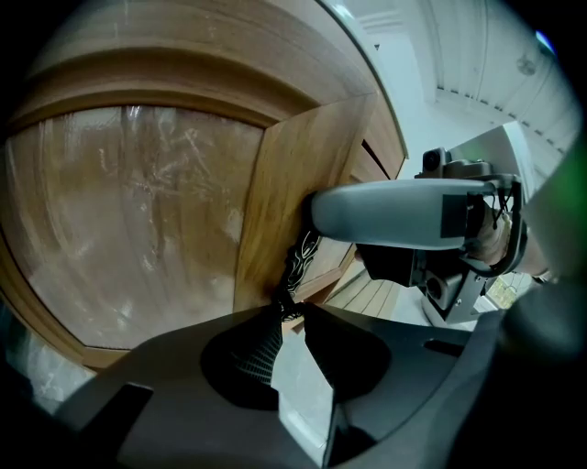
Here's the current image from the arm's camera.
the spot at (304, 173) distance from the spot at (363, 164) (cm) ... 9.9
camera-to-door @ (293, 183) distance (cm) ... 9.7
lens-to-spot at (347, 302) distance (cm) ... 67.1
